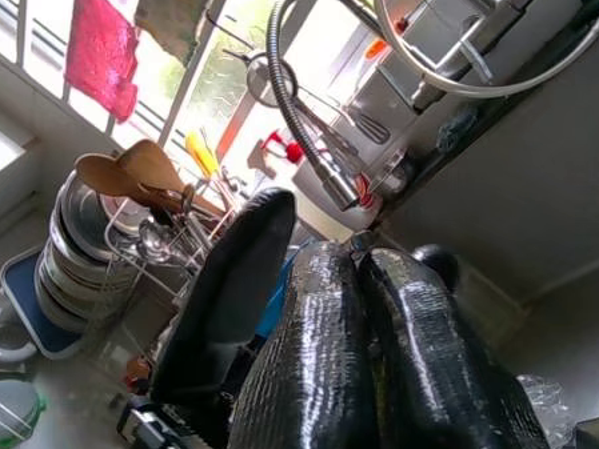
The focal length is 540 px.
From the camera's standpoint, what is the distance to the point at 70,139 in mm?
1027

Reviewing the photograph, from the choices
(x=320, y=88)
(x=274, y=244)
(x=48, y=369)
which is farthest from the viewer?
(x=48, y=369)

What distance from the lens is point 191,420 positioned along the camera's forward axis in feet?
0.586

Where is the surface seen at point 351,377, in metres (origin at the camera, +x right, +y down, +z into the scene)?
(0.006, 0.018, 0.061)

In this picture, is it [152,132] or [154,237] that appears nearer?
[154,237]

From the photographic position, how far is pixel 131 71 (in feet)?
2.805

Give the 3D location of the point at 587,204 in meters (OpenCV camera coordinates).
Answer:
(0.323, -0.023, 0.581)

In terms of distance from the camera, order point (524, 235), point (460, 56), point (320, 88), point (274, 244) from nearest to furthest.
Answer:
point (274, 244)
point (460, 56)
point (524, 235)
point (320, 88)

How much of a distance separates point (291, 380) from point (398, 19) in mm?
617

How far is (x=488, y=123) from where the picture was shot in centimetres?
56.9

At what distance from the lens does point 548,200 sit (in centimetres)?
60.1

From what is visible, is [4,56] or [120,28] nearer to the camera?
[120,28]

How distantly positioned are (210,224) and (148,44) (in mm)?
299

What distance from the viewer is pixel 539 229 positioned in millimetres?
633

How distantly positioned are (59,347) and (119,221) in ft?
1.333

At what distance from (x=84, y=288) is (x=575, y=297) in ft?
2.648

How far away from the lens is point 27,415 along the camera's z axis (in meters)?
1.038

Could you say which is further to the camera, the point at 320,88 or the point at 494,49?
the point at 320,88

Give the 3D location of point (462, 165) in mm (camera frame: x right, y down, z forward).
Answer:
(193, -71, 625)

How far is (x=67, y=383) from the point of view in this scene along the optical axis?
3.652ft

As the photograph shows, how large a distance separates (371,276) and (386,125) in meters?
0.646

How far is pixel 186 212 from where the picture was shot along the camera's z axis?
0.816m

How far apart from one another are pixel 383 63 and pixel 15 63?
69.3cm
